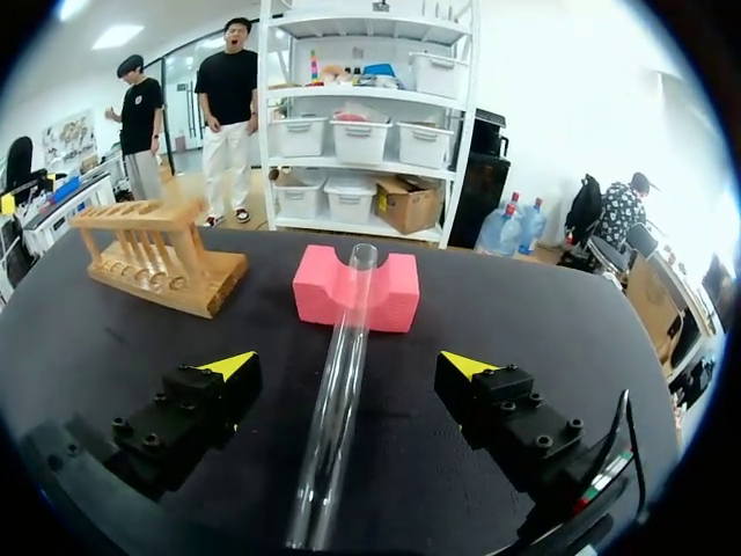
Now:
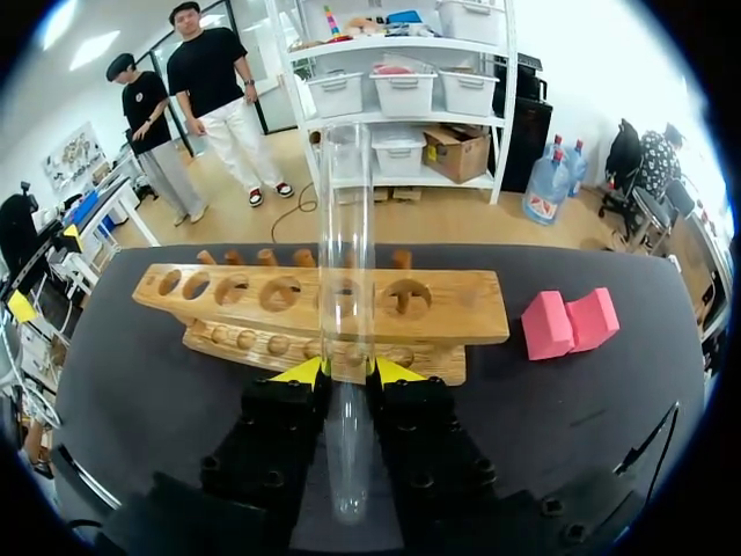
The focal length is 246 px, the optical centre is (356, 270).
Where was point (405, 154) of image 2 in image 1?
[355, 201]
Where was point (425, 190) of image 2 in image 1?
[372, 239]
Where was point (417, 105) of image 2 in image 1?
[369, 154]
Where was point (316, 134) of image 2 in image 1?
[275, 172]
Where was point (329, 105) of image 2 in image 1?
[291, 146]
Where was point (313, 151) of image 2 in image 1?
[271, 187]
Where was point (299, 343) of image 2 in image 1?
[136, 271]
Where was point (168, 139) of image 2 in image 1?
[152, 149]
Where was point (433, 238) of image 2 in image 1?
hidden
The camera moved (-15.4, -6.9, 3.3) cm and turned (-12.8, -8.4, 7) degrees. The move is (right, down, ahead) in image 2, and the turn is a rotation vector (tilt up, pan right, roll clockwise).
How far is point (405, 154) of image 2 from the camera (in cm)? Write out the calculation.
Same point in image 1: (355, 201)
Lens distortion: too large to triangulate
Depth by eye ≈ 124.3 cm
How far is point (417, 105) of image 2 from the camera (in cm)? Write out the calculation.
Same point in image 1: (369, 154)
Lens distortion: too large to triangulate
Depth by eye ≈ 93.3 cm
